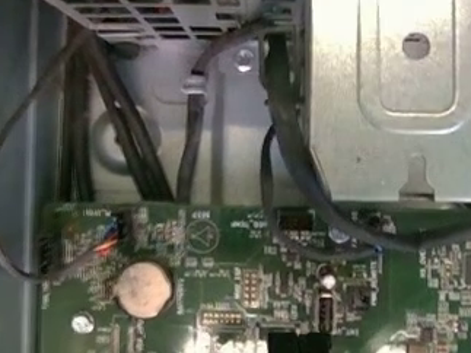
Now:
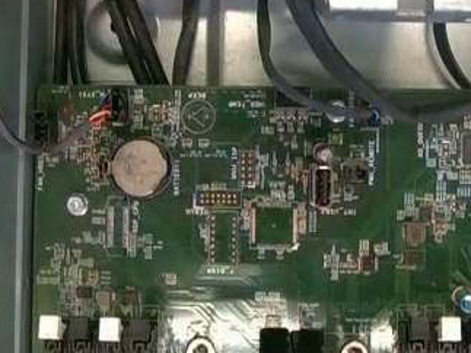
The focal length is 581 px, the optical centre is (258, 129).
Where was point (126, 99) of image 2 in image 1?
[130, 220]
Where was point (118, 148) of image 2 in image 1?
[124, 268]
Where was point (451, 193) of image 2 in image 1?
[453, 313]
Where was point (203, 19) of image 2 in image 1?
[207, 129]
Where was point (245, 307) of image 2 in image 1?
out of view
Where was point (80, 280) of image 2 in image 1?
out of view
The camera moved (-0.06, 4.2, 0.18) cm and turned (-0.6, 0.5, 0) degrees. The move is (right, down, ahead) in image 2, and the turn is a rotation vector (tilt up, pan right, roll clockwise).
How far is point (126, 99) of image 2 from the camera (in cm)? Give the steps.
Same point in image 1: (130, 220)
Lens distortion: small
With the camera's turn undone = (130, 220) rotated by (0.6, -0.5, 0) degrees = (125, 214)
Shift in y = 214 - 99 = 115 px
Pixels from centre = 214 - 129 = 85 px
Depth = (focal length · move down - pixels from centre · move ahead) / shift = (581 · 4.2 - 85 · 0.18) / 115 = (2440.2 - 15.3) / 115 = 2424.9 / 115 = 21.1 cm
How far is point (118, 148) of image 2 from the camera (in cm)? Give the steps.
Same point in image 1: (124, 268)
Lens distortion: small
With the camera's turn undone = (124, 268) rotated by (0.6, -0.5, 0) degrees = (119, 262)
Shift in y = 262 - 148 = 114 px
Pixels from centre = 262 - 129 = 133 px
Depth = (focal length · move down - pixels from centre · move ahead) / shift = (581 · 4.2 - 133 · 0.18) / 114 = (2440.2 - 23.94) / 114 = 2416.26 / 114 = 21.2 cm
